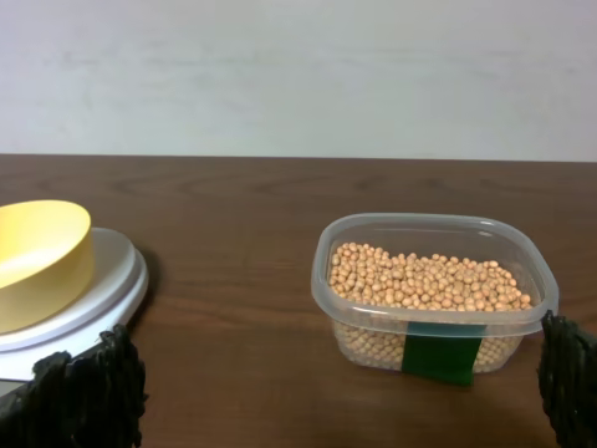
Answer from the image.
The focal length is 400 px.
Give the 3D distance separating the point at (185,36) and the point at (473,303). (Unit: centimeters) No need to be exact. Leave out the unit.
50
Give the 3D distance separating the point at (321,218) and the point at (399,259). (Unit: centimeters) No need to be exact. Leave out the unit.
17
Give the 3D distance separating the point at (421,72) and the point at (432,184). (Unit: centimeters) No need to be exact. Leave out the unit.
15
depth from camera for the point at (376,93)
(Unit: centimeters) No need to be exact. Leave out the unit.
55
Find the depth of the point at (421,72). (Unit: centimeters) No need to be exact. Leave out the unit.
53
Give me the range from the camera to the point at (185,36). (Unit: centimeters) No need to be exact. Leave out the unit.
55
